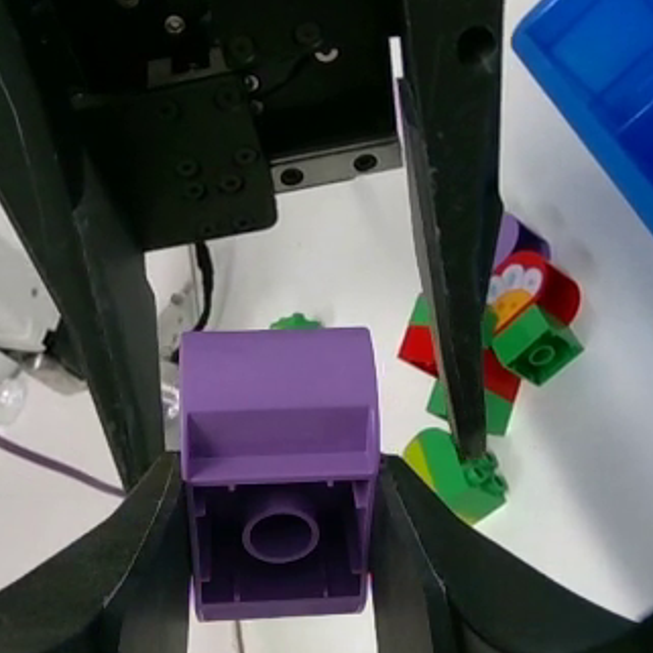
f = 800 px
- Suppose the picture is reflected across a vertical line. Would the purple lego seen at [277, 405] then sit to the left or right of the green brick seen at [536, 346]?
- right
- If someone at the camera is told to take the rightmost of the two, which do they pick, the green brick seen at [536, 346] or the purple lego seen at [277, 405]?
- the green brick
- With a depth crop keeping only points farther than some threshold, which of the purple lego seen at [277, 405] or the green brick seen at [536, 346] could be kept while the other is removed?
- the green brick
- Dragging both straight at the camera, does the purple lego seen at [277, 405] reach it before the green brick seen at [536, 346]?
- yes
